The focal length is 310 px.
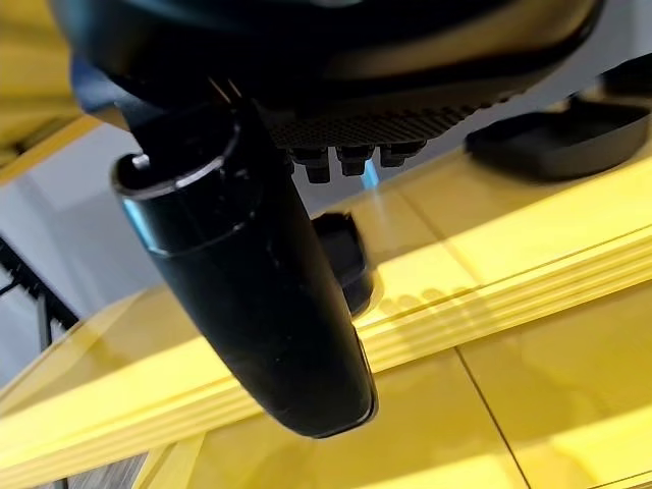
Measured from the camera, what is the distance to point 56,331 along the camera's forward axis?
30.17 inches

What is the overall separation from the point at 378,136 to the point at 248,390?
6.8 cm

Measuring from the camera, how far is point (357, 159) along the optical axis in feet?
0.443

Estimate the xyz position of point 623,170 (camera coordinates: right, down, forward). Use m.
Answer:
(0.282, -0.077, 0.290)

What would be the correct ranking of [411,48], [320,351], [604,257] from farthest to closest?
1. [604,257]
2. [320,351]
3. [411,48]

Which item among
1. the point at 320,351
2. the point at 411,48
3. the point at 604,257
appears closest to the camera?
the point at 411,48

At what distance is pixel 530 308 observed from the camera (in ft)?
0.732

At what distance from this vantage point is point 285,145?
82 millimetres

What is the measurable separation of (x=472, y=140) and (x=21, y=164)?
0.827 meters

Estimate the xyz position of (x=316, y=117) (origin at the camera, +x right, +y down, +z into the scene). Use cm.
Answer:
(-0.2, -2.7, 6.2)

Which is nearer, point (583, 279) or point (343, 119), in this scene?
point (343, 119)

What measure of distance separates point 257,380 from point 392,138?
6.5 cm

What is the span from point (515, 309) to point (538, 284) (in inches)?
0.90

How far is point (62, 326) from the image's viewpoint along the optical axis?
0.778m

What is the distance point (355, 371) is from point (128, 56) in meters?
0.074

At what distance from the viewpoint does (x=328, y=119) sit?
63 mm

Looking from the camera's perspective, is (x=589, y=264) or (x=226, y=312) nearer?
(x=226, y=312)

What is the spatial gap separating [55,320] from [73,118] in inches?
19.80

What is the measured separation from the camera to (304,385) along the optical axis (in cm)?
6.8

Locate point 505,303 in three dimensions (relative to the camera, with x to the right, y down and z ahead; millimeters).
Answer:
(131, 37, 223)

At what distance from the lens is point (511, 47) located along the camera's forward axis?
4.6 centimetres

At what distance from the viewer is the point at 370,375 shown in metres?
0.084

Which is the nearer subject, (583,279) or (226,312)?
(226,312)
